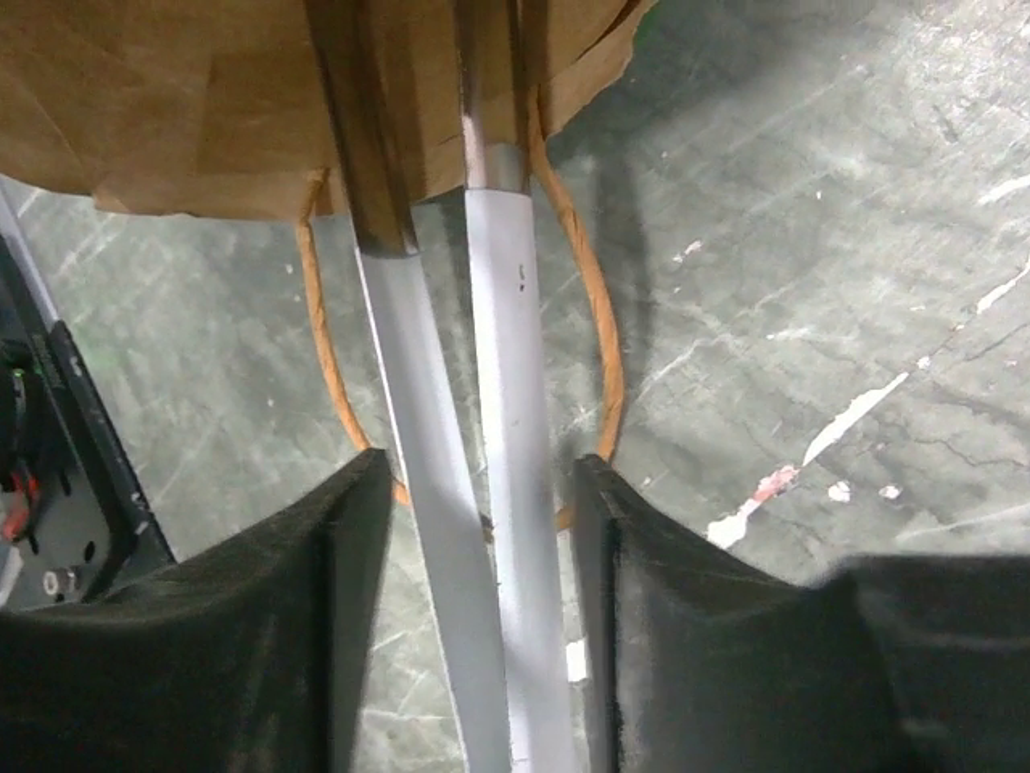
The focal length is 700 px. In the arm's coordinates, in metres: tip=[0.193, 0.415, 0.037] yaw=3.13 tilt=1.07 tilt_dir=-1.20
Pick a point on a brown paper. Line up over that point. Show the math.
Brown paper: pixel (137, 103)
Where the gripper would land: (549, 466)
Error right in the picture ≈ -0.098 m
Error up in the picture ≈ 0.098 m
Picture right, in the arm's axes = (cos(yaw), sin(yaw)) = (cos(3.13), sin(3.13)) = (-1.000, 0.012)
Picture up, in the arm's axes = (-sin(yaw), cos(yaw)) = (-0.012, -1.000)
Move = error right · picture right + error up · picture up = -0.098 · (-1.000, 0.012) + 0.098 · (-0.012, -1.000) = (0.097, -0.099) m
New position = tip + move = (0.193, 0.415) + (0.097, -0.099) = (0.290, 0.316) m
Distance to move = √(0.097² + (-0.099)²) = 0.139 m
Lined up to begin with (within 0.02 m)? 0.139 ≥ 0.02, so no
